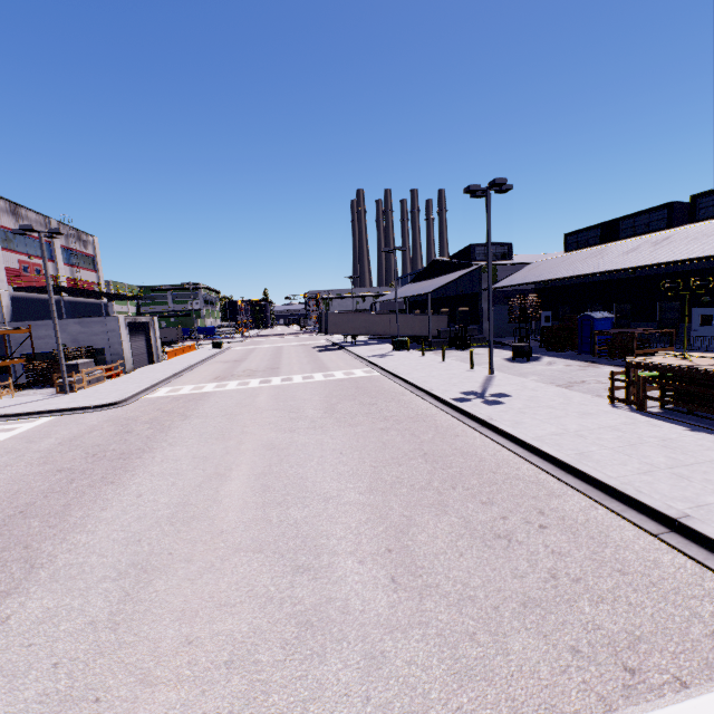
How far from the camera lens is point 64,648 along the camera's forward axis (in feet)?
15.3

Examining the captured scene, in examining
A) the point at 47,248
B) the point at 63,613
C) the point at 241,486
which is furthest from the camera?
the point at 47,248

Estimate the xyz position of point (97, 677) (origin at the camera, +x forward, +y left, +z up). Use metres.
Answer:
(4.25, 3.09, -3.82)

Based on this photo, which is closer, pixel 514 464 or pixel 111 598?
pixel 111 598

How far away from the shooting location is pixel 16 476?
10.5 metres

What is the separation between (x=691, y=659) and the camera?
13.1 feet

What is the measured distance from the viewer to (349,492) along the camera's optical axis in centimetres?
826

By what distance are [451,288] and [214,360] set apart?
28.8 m

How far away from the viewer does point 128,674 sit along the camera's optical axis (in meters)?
4.27

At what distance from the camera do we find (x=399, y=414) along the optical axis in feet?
46.6

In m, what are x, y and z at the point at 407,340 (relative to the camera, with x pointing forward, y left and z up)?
(32.91, -4.68, 1.49)

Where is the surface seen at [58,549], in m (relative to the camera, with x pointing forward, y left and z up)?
(6.82, 5.70, -3.67)

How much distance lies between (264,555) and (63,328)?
3216 cm

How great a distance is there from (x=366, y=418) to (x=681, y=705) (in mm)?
10768

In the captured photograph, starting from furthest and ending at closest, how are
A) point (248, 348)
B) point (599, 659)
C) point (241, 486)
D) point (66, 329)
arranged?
point (248, 348), point (66, 329), point (241, 486), point (599, 659)

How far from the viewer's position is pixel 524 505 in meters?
7.25

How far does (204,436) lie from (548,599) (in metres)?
11.5

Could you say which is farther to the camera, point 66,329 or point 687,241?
point 66,329

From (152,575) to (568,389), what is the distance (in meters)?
15.7

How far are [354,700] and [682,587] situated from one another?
4751 millimetres

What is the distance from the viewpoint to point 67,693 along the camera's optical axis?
4090mm

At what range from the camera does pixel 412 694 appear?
384 cm

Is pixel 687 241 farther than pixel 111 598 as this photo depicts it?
Yes
